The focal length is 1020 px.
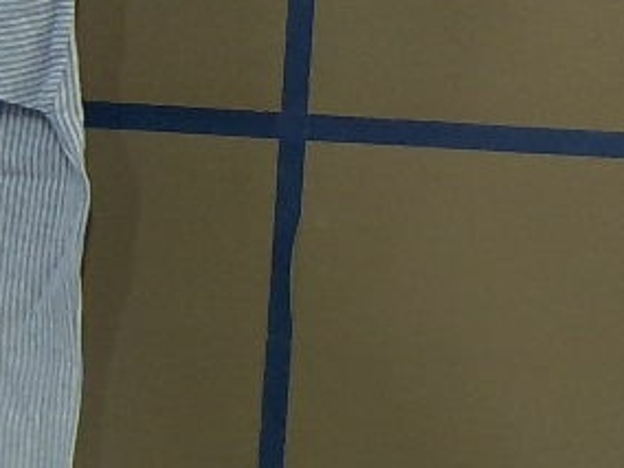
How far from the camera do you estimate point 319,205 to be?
0.382 metres

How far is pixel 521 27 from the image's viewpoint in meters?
0.369

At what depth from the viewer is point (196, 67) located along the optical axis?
1.252 feet

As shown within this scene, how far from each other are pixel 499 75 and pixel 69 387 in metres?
0.197

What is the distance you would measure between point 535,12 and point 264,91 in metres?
0.105

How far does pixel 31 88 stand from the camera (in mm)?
381

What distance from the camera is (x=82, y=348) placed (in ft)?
1.293

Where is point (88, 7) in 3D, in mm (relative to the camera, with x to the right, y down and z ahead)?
(-82, -84, 383)

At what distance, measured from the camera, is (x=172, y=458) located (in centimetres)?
39.6

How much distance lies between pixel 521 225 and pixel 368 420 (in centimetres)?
9.3

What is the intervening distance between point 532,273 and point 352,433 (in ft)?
0.297

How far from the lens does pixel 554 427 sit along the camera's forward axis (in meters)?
0.382

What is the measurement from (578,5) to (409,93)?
0.072 metres

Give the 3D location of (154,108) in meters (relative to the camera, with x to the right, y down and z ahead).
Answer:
(-0.058, -0.047, 0.385)

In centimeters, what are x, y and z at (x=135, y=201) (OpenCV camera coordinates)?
(-6.5, -1.3, 38.8)

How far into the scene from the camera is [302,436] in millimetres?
391

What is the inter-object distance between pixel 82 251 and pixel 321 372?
98 mm

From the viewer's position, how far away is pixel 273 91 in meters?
0.380
